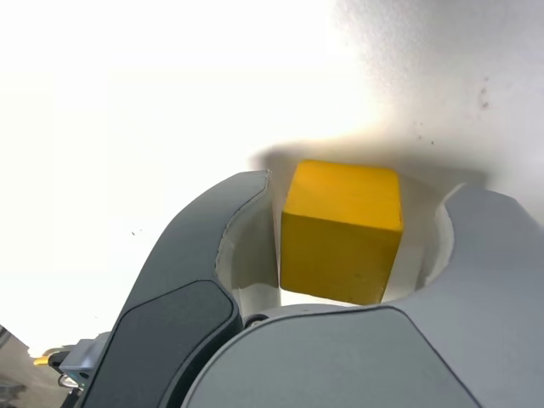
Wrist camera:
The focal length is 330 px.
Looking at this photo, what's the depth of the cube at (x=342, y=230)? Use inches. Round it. 4
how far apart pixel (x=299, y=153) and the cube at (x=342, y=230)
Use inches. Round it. 2
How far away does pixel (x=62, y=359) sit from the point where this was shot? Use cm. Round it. 32
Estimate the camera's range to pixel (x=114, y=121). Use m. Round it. 0.16
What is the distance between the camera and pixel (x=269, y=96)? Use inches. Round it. 5
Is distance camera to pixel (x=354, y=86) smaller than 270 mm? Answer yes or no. Yes
